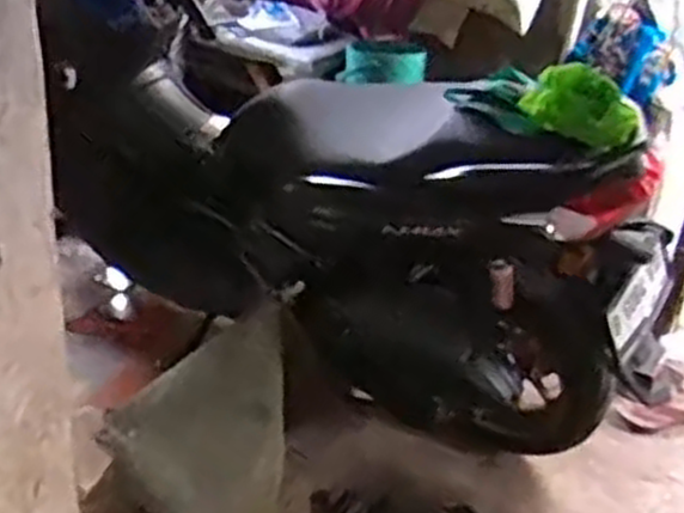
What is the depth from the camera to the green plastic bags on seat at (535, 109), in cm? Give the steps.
Opposite edges: (450, 91), (645, 137)
Real size across the line of sight: about 34.9 cm
Size in pixels = sqrt((645 - 450)^2 + (137 - 91)^2) = 200 px
Focal length: about 950 px
Distance from the camera = focal length * real size / size in pixels = 950 * 34.9 / 200 = 165.8 cm
